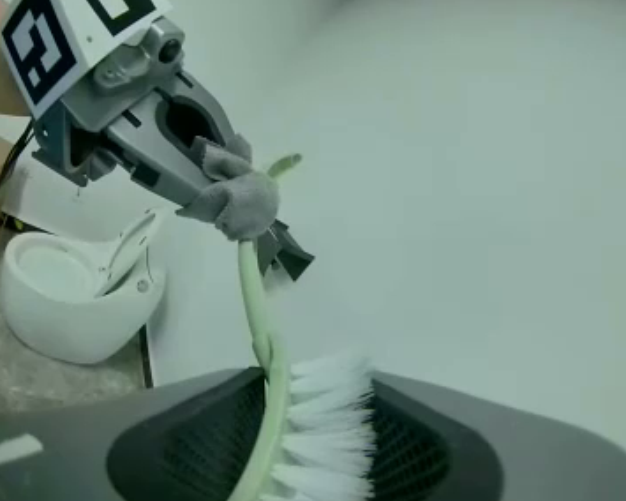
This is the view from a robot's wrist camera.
Pixel column 212, row 274 and pixel column 126, row 67 differ in depth, and the closer of them is pixel column 126, row 67.
The camera depth at pixel column 275, row 149 is 109 cm.
Measured from the camera, pixel column 113, row 27 is 9 cm away.
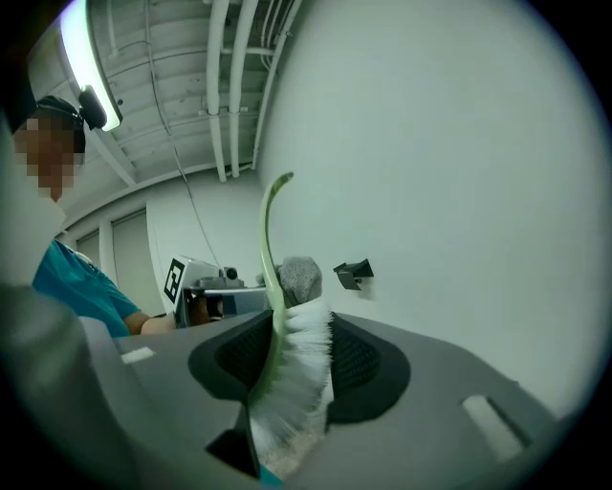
Pixel column 248, row 206 and pixel column 353, row 230 differ in depth, and the closer of them is pixel column 353, row 230.
The camera depth at pixel column 402, row 314 is 57 cm.
Measured from the camera, pixel column 312, row 123 is 69 cm away.
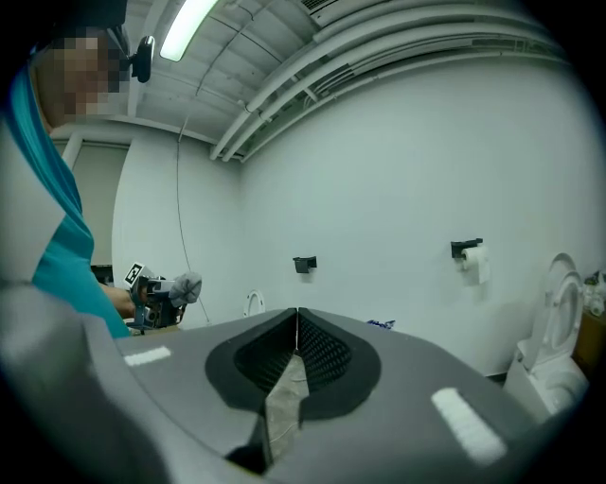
Pixel column 228, row 276 and pixel column 315, row 136 differ in depth, and the closer of them is pixel column 315, row 136.
The camera depth at pixel column 217, row 209 is 168 cm.
Measured from the camera, pixel column 238, row 293 is 174 cm away.
